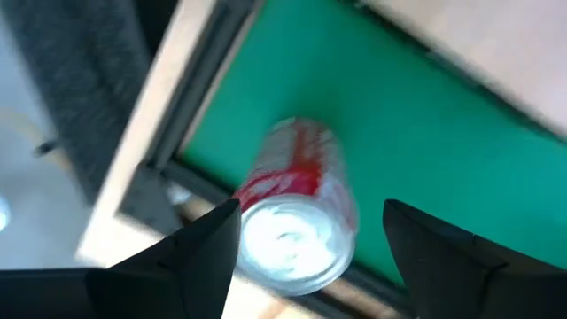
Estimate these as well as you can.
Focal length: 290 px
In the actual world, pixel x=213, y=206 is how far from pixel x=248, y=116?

I get 8.3 cm.

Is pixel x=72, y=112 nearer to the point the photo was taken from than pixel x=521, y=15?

nope

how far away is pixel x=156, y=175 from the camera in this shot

About 23.9 cm.

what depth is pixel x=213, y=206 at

Close to 25.1 cm.

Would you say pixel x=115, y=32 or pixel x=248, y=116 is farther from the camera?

Pixel x=115, y=32, it's more distant.

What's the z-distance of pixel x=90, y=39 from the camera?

Approximately 53.7 cm.

